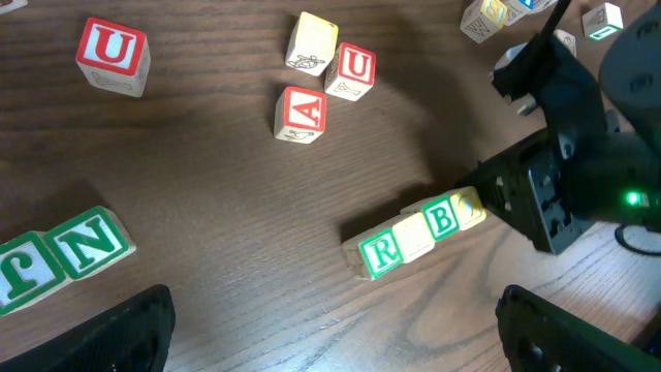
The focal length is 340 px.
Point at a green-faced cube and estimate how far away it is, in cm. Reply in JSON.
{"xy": [90, 242], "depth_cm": 17.4}
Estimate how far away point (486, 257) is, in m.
0.32
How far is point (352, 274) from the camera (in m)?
0.26
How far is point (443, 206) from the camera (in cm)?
26.5
